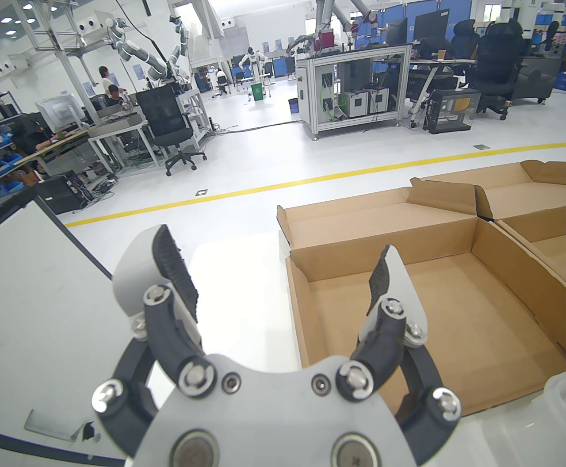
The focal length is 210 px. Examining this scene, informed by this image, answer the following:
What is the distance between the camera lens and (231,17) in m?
4.81

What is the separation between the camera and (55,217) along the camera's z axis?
0.44 meters

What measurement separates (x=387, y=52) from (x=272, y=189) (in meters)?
2.15

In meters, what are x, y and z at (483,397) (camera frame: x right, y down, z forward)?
(0.226, 0.175, 0.203)

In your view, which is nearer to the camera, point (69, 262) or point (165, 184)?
point (69, 262)

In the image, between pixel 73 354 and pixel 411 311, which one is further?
pixel 73 354

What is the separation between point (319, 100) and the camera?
2.70 metres

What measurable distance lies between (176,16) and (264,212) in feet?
11.85

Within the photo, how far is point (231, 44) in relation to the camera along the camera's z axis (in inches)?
206.79

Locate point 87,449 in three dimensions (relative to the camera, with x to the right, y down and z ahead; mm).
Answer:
(-320, 364, 311)

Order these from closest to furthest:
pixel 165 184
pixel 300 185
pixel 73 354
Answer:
pixel 73 354, pixel 300 185, pixel 165 184

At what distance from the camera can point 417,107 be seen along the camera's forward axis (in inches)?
102.79

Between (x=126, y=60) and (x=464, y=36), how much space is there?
4497mm

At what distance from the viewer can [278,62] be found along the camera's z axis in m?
5.38

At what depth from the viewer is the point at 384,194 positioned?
555 mm

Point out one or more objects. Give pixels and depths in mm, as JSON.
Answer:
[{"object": "green bin", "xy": [258, 92], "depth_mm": 5378}, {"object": "black office chair", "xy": [171, 124], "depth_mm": 2764}, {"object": "metal-framed equipment rack", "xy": [354, 87], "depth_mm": 2777}]

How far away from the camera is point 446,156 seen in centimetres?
201.5

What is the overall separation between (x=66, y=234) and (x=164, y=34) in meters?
5.03
